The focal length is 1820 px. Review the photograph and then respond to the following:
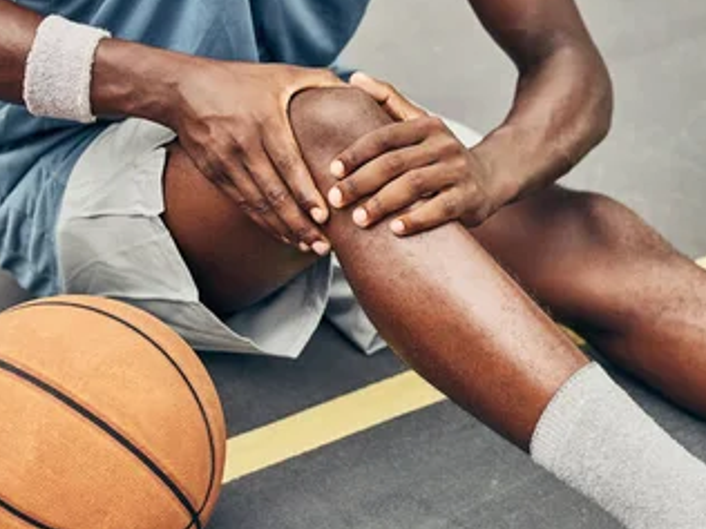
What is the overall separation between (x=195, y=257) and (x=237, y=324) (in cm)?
26

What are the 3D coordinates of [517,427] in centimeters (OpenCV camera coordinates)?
(25, 25, 274)

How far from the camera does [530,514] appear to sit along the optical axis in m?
3.18

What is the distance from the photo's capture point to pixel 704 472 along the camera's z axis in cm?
277

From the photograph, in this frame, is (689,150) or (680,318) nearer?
(680,318)

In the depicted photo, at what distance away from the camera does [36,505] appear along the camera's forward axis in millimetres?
2733

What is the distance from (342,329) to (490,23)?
0.68 metres

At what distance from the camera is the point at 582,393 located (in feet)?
8.85

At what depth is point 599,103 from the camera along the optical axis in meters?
3.39

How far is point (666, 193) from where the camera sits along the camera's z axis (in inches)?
161

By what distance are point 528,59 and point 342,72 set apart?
1.21ft

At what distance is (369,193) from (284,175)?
15cm

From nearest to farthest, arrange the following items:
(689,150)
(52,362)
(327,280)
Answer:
(52,362) < (327,280) < (689,150)

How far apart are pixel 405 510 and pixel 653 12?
6.71 feet

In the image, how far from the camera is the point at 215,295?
3.27 meters

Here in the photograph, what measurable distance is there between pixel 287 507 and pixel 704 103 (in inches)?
68.3

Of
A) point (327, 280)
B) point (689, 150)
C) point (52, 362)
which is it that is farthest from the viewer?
point (689, 150)

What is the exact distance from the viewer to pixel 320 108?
2.83 meters

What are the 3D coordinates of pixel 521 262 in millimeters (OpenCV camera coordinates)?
(311, -4, 3346)

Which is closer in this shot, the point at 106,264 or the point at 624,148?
the point at 106,264

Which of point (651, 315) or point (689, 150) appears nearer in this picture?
point (651, 315)

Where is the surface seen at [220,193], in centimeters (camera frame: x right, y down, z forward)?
(-22, -12, 306)

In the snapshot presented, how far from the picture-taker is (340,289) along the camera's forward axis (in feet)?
11.9
